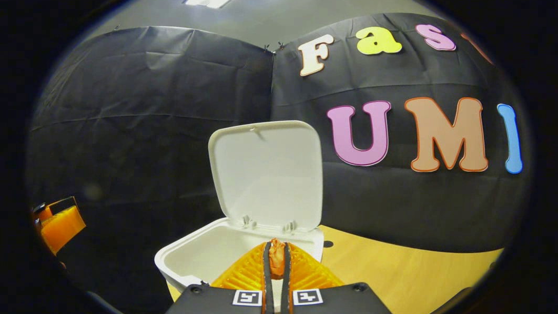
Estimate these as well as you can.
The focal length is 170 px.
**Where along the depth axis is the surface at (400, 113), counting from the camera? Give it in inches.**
22.6 in

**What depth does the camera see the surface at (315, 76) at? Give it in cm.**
96.7 cm

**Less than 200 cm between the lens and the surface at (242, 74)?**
Yes

